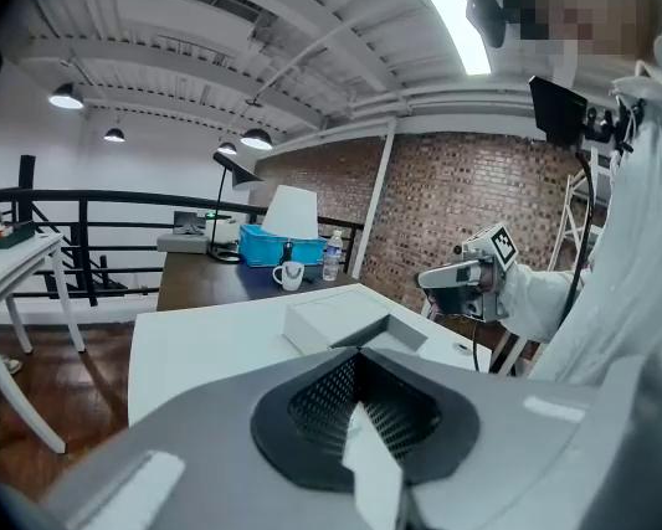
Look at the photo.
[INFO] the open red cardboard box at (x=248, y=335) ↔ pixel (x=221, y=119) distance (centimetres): not visible
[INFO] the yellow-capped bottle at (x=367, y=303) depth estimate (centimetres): yellow-capped bottle not visible
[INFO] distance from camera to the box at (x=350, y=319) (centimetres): 41
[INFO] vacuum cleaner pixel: not found
